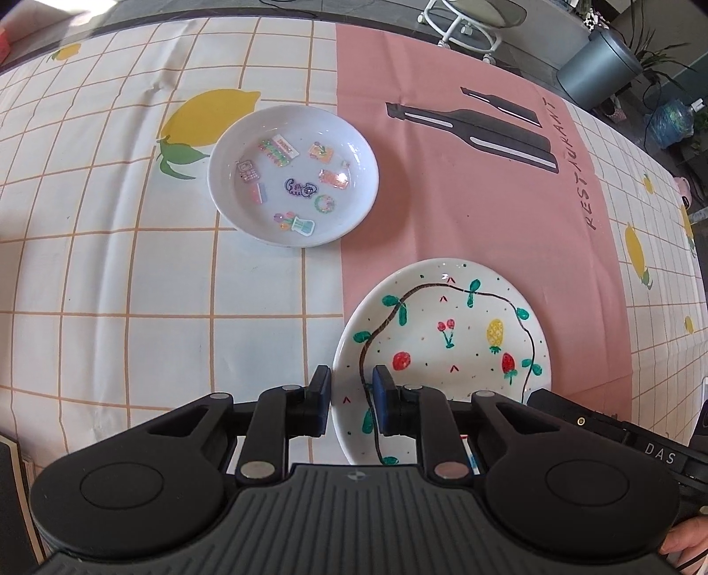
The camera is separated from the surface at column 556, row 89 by 100.6 cm.
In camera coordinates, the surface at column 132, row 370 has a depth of 14.0 cm.
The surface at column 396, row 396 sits 10.9 cm from the camera.
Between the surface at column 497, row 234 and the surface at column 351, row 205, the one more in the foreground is the surface at column 351, row 205.
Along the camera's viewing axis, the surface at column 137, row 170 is 15.9 cm out.
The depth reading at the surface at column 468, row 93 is 24.2 cm.
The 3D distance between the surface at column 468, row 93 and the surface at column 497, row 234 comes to 13.9 cm.
